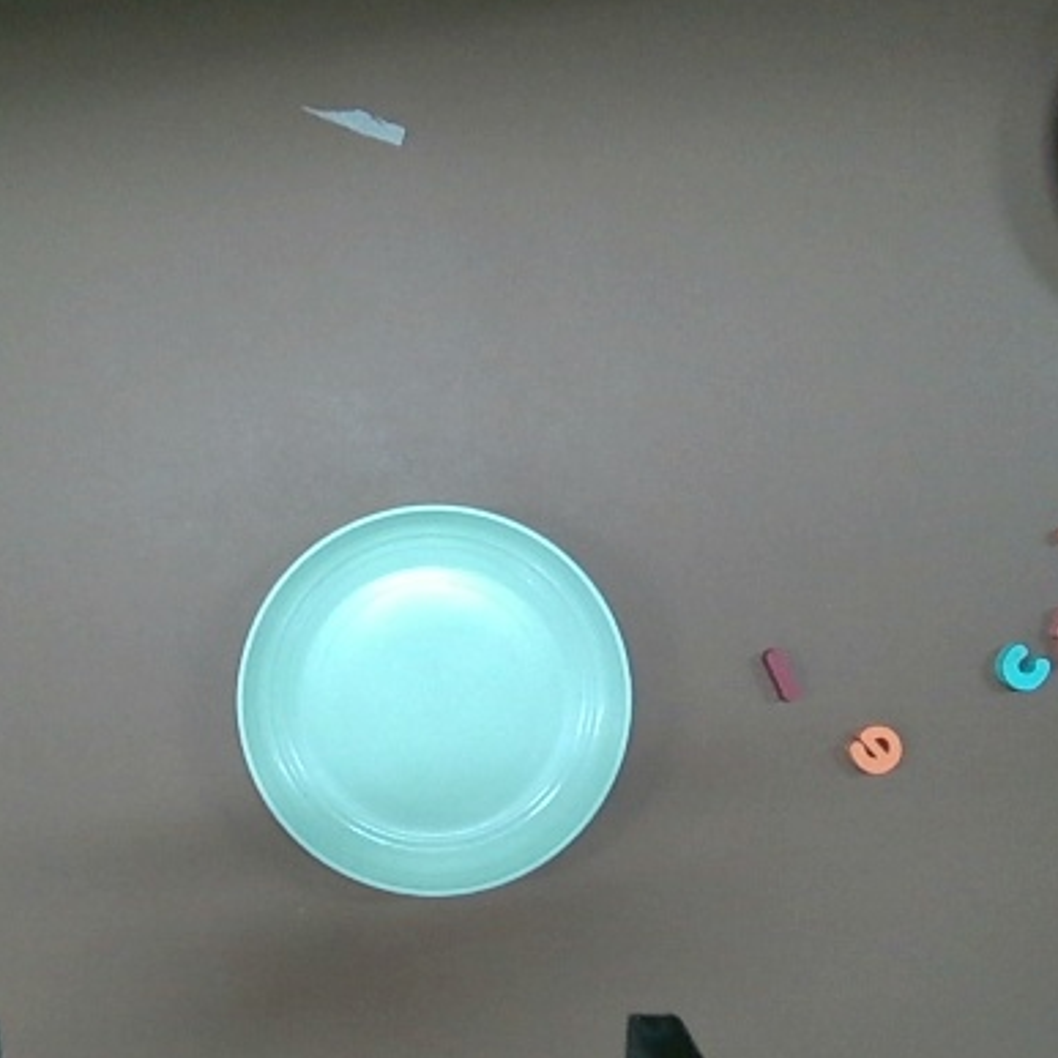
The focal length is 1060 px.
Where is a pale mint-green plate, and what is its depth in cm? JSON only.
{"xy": [433, 695], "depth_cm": 55.1}
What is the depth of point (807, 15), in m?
0.539
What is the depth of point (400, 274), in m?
0.546
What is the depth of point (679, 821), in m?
0.560
